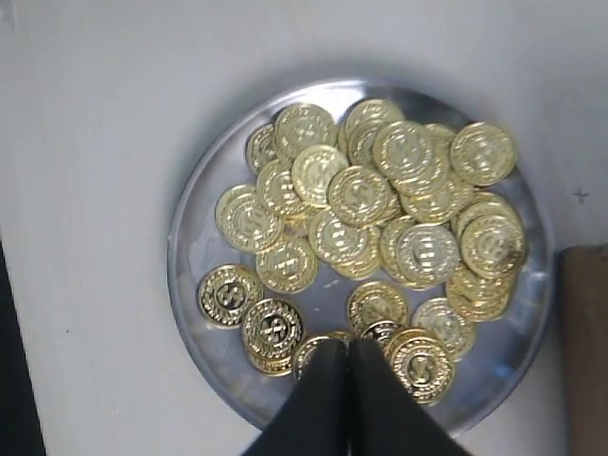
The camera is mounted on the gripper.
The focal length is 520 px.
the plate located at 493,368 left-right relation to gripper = right
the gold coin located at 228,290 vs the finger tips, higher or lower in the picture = higher
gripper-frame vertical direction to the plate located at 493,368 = down
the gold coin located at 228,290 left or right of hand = left
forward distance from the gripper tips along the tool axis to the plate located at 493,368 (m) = 0.130
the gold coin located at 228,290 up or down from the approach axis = down
